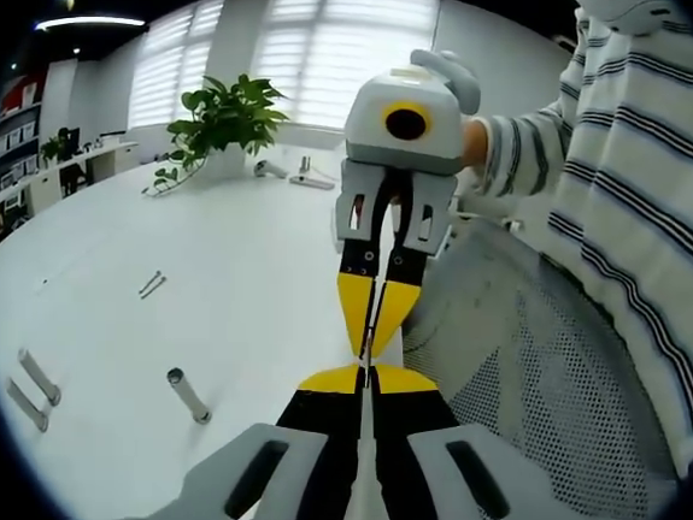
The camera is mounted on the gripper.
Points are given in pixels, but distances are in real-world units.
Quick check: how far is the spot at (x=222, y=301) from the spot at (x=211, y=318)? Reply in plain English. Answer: The distance is about 1.2 inches.
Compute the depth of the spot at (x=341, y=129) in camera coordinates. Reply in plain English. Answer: Somewhere near 83.5 inches.
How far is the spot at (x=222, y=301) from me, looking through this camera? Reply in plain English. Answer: I'd estimate 11.4 inches.
